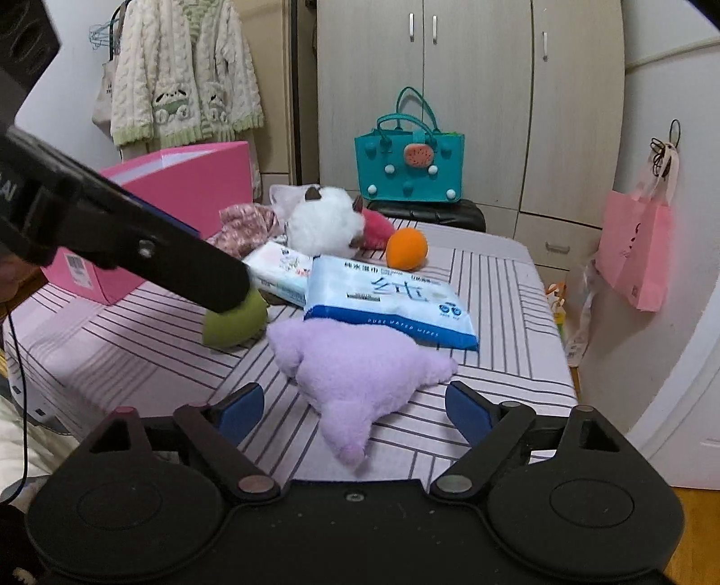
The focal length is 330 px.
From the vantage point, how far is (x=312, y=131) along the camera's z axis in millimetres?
1220

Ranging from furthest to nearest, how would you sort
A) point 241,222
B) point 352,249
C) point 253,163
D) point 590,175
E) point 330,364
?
1. point 253,163
2. point 590,175
3. point 352,249
4. point 241,222
5. point 330,364

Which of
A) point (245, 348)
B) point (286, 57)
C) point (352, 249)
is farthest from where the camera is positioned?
point (286, 57)

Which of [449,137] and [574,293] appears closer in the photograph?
[449,137]

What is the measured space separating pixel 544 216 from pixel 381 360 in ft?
3.613

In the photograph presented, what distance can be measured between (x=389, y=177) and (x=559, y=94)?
25.39 inches

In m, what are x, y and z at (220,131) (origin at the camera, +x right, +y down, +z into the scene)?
(-0.460, -0.623, 0.964)

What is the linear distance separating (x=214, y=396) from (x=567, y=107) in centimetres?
118.3

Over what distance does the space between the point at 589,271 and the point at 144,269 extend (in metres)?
1.232

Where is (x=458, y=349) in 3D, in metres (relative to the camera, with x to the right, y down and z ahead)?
(0.074, 0.026, 0.229)

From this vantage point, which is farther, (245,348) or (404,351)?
(245,348)

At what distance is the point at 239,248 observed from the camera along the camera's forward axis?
0.879 ft

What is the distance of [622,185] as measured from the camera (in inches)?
30.78

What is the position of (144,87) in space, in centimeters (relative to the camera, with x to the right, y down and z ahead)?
(-60.7, -65.2, 65.7)

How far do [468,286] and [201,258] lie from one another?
0.874 feet

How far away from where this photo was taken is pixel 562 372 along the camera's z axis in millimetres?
206

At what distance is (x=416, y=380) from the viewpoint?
0.176 metres

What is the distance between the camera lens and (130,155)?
765 millimetres

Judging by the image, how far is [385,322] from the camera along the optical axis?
213 millimetres

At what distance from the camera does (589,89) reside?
2.253 ft

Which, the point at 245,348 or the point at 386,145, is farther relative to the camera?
the point at 386,145

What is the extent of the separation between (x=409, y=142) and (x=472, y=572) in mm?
939

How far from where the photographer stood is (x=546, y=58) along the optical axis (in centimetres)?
68.2
